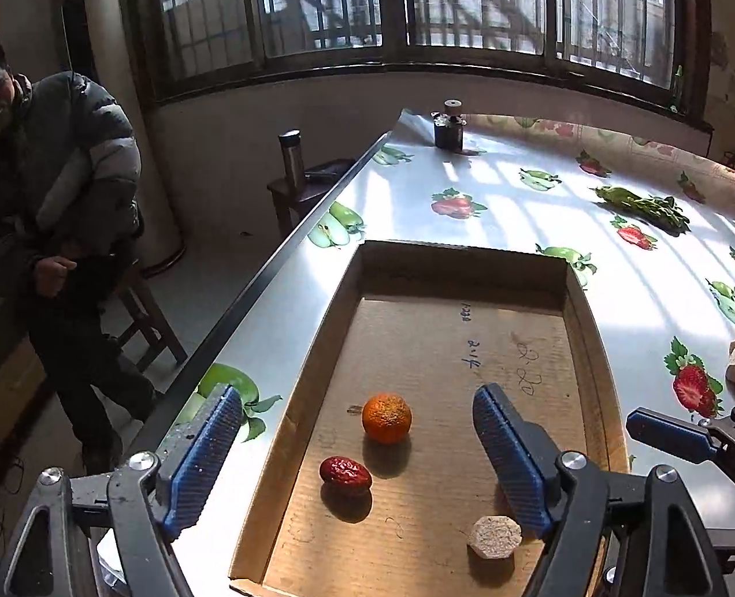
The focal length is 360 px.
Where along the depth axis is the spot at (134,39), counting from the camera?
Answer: Its depth is about 1156 mm.
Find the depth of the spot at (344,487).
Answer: It's 184 mm away.
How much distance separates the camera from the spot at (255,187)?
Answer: It's 1619 mm away.
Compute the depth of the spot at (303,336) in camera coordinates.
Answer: Close to 293 mm.
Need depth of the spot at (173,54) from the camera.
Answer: Around 1401 mm.
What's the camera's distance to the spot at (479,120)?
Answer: 658 mm.
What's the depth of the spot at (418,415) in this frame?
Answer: Its depth is about 232 mm.
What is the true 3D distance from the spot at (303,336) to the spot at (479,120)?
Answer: About 619 mm apart.
